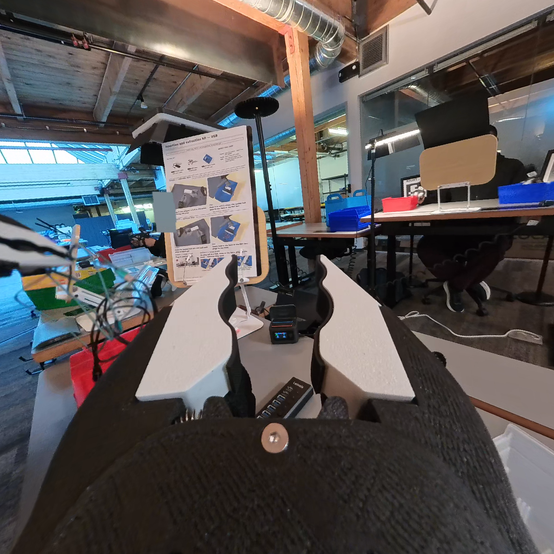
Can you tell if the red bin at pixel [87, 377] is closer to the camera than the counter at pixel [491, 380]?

No.

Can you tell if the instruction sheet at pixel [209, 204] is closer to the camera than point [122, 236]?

Yes.

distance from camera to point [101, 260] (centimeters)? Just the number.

123.9

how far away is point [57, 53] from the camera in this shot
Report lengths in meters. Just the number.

3.216

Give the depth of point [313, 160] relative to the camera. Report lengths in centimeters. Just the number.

296.8

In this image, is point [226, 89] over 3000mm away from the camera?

Yes.

